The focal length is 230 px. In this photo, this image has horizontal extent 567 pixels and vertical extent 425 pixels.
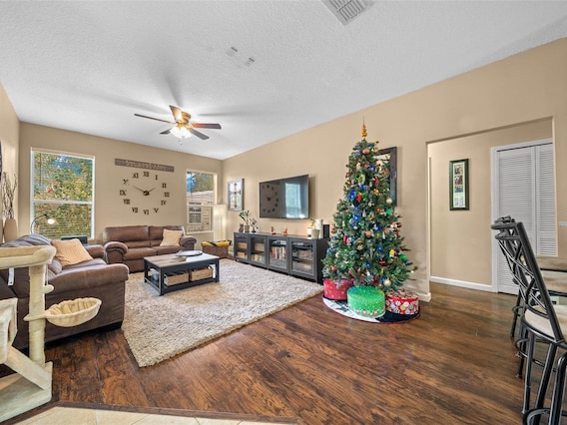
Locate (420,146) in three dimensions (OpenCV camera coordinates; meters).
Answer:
(1.78, -0.87, 3.04)

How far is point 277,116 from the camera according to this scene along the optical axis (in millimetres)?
3827

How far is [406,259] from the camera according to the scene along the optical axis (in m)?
2.82

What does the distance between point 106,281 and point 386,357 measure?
8.35 ft

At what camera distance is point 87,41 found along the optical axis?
6.88 feet

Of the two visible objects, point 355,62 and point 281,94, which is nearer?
point 355,62

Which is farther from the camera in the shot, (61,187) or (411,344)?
(61,187)

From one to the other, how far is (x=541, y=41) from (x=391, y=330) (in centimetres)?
311

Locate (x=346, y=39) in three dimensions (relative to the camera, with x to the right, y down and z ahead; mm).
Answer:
(585, -1608, 2153)

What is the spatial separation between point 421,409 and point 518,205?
3.21 m

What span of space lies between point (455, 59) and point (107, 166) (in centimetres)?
603

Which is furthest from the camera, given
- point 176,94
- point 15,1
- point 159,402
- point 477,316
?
point 176,94

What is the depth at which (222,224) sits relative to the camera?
638 centimetres

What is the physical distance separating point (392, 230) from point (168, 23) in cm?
299

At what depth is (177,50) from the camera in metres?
2.23

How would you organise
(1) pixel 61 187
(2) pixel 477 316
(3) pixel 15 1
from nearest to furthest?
(3) pixel 15 1 < (2) pixel 477 316 < (1) pixel 61 187

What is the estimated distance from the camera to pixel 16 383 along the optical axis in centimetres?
144

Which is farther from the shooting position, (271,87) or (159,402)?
(271,87)

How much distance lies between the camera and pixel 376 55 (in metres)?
2.37

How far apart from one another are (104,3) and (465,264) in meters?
5.04

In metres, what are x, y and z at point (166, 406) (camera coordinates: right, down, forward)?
(-0.70, 1.16, 1.36)

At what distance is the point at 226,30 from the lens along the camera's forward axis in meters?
2.02

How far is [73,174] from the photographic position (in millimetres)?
4508
